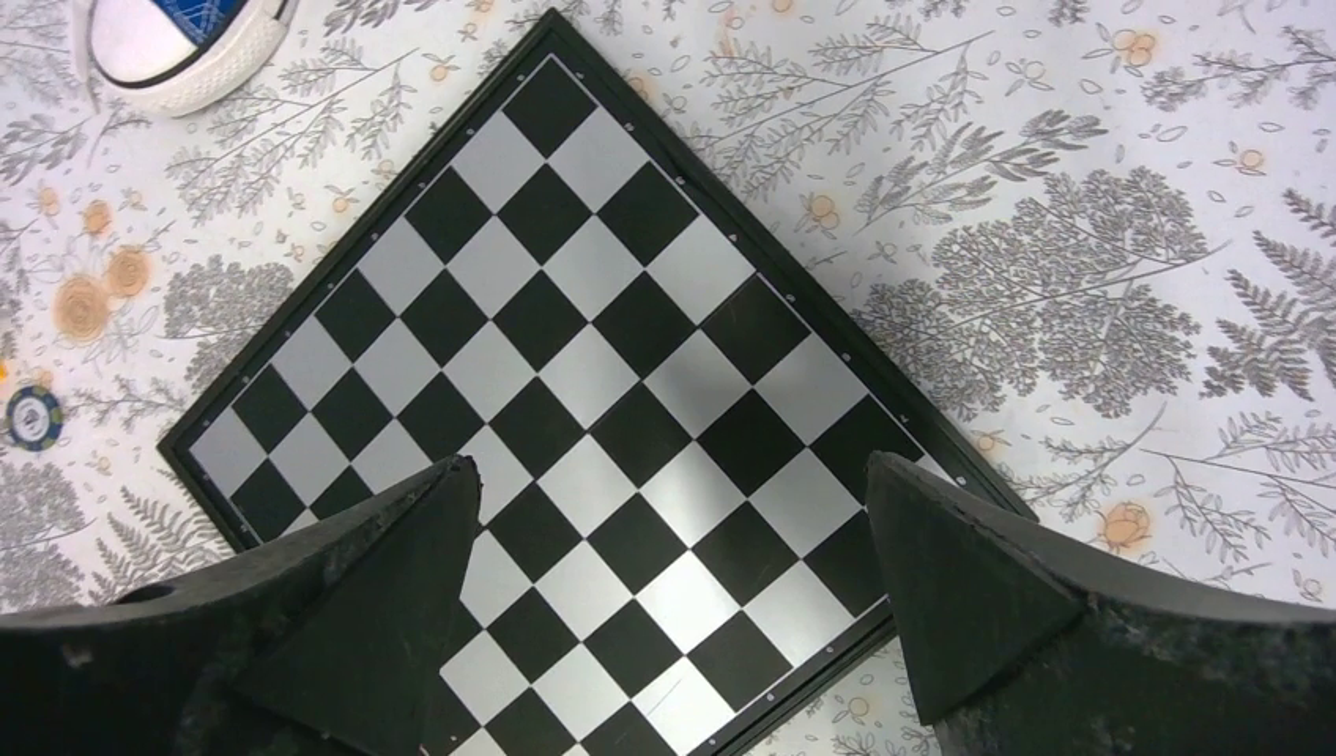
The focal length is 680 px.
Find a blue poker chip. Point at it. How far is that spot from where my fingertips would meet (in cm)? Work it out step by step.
Where the fingertips would meet: pixel (670, 469), depth ≈ 14.9 cm
Blue poker chip: pixel (35, 413), depth ≈ 41.2 cm
Forward = object depth - fingertip depth = 41.2 - 14.9 = 26.3 cm
Right of the fingertips ≈ -39.0 cm
Down from the fingertips ≈ -0.1 cm
Total distance = √(forward² + right² + down²) = √(26.3² + (-39.0)² + (-0.1)²) = 47.0 cm
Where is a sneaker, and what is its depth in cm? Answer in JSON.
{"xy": [174, 51], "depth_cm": 34.3}
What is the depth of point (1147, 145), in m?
0.29
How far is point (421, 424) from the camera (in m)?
0.34
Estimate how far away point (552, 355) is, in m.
0.32
